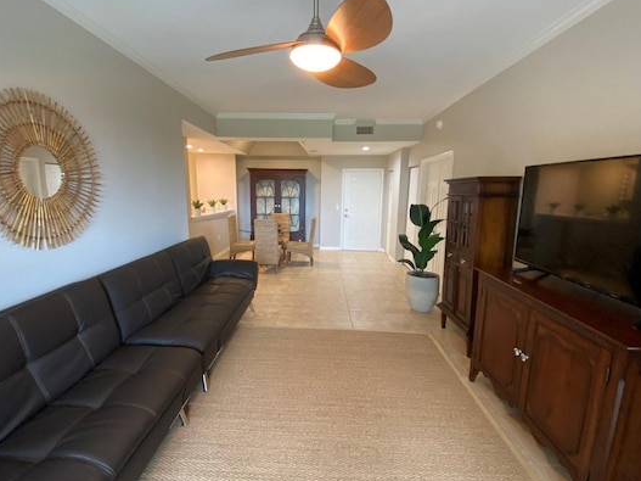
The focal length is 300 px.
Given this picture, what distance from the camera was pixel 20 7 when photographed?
1580 mm

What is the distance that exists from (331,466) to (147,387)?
107 cm

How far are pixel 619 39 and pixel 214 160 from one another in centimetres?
694

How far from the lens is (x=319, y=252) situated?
726 cm

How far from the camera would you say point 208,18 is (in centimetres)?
199

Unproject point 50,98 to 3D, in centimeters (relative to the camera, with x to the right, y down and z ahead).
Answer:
(-167, -88, 177)

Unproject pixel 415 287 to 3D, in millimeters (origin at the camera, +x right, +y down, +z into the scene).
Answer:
(1138, 577, 3687)

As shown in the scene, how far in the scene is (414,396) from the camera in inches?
87.2

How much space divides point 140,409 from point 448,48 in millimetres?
3160

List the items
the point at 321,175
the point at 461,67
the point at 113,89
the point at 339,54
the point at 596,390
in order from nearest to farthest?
the point at 596,390 < the point at 339,54 < the point at 113,89 < the point at 461,67 < the point at 321,175

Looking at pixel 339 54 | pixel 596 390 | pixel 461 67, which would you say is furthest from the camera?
pixel 461 67

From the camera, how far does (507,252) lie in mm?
2642

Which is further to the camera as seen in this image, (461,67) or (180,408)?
(461,67)

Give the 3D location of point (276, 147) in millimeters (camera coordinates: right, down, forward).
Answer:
(-1082, -2231, 7207)

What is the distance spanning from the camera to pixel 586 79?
76.4 inches

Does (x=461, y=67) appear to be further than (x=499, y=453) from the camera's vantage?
Yes

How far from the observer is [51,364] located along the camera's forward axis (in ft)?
4.76

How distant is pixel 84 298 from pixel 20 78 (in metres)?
1.28

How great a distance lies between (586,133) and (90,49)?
3367 mm

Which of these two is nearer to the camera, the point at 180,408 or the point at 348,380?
the point at 180,408

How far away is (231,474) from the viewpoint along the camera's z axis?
1557 mm

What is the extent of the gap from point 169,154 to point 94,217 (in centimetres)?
136

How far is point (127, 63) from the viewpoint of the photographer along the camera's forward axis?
8.10 feet
